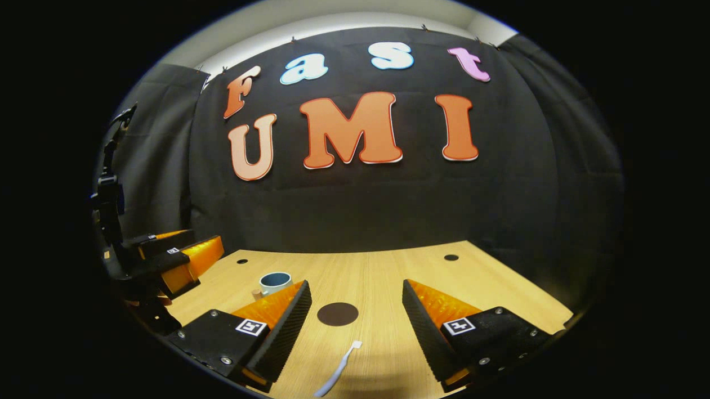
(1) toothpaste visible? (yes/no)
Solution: no
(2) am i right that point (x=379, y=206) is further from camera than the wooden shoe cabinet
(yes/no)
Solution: I can't answer that: there isn't a wooden shoe cabinet in the photo.
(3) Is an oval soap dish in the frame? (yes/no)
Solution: no
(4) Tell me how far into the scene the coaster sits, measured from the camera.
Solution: about 301 mm
